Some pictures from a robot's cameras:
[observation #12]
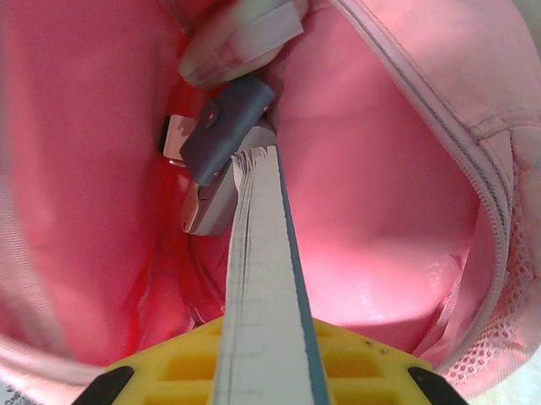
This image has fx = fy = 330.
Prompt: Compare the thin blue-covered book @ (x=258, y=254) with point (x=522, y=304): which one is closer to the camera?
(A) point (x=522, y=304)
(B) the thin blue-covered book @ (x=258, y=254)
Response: (B) the thin blue-covered book @ (x=258, y=254)

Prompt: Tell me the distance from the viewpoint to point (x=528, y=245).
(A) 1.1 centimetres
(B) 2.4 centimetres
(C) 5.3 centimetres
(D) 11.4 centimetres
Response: (D) 11.4 centimetres

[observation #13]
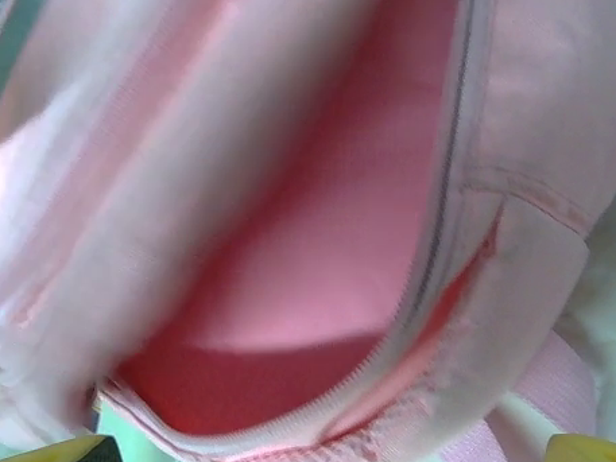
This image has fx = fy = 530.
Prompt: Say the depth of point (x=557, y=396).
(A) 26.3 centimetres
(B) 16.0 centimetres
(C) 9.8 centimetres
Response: (B) 16.0 centimetres

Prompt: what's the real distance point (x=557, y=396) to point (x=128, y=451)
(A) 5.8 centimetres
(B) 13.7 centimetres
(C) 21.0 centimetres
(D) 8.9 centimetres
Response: (C) 21.0 centimetres

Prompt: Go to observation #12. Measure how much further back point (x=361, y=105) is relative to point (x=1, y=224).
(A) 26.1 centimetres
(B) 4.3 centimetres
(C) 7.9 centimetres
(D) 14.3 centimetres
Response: (B) 4.3 centimetres

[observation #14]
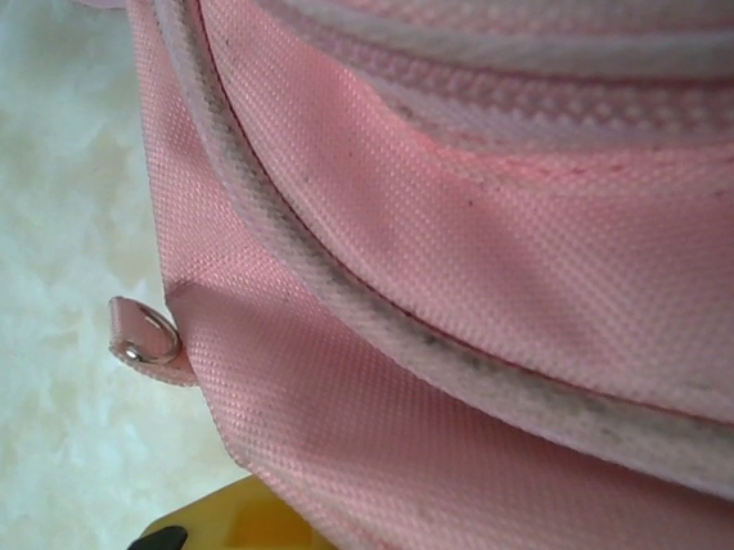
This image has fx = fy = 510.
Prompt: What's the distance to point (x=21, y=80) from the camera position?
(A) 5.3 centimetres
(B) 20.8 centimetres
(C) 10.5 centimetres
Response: (B) 20.8 centimetres

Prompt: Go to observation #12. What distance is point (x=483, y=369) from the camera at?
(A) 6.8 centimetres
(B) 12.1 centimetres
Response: (B) 12.1 centimetres

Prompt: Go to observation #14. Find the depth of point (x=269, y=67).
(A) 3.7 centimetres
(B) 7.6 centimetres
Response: (B) 7.6 centimetres

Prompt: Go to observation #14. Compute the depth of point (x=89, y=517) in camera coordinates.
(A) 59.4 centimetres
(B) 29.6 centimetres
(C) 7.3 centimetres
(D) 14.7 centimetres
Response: (D) 14.7 centimetres

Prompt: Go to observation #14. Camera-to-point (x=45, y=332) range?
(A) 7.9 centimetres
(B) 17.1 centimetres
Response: (B) 17.1 centimetres

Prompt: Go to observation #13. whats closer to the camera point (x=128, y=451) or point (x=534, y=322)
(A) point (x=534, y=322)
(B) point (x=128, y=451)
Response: (A) point (x=534, y=322)

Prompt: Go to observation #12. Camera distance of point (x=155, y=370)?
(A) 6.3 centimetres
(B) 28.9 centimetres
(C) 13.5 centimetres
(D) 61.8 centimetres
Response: (A) 6.3 centimetres

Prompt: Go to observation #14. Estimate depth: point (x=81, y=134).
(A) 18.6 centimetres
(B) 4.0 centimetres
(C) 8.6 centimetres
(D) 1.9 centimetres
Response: (A) 18.6 centimetres

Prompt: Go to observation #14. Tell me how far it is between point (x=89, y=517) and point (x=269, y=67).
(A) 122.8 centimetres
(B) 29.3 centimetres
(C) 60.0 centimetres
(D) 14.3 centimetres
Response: (D) 14.3 centimetres

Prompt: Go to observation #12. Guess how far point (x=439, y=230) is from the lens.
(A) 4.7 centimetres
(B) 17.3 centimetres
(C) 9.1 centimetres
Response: (B) 17.3 centimetres

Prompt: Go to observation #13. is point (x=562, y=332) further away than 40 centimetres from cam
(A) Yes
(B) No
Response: (B) No

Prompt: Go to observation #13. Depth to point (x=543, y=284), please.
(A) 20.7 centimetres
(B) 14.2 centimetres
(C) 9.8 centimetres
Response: (B) 14.2 centimetres

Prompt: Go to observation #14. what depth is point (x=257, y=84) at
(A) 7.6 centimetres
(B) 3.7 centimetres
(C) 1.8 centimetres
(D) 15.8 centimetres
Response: (A) 7.6 centimetres

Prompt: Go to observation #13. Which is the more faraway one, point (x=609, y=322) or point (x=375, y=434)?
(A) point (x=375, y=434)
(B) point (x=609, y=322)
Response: (B) point (x=609, y=322)

